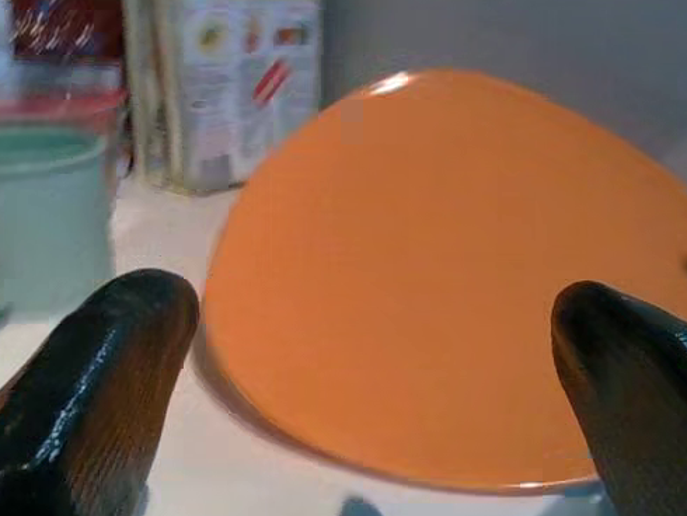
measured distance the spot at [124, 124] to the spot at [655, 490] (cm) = 48
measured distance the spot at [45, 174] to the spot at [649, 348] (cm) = 25
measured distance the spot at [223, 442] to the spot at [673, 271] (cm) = 21
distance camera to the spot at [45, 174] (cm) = 25
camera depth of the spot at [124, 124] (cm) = 47
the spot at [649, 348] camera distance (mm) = 75
